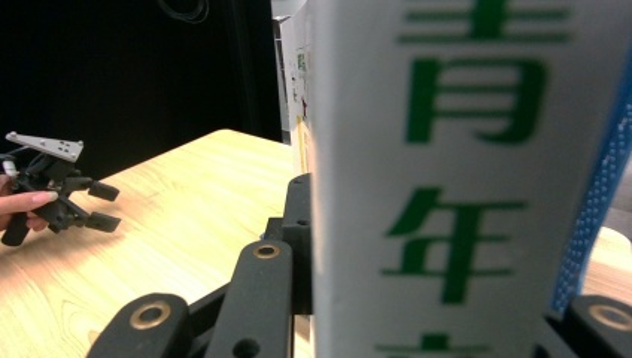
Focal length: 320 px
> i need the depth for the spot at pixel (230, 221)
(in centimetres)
49.1
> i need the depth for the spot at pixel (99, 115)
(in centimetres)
139.2
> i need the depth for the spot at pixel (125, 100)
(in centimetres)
146.2
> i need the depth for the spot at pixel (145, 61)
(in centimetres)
147.5
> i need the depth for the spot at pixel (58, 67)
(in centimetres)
122.0
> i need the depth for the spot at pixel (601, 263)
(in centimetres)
37.2
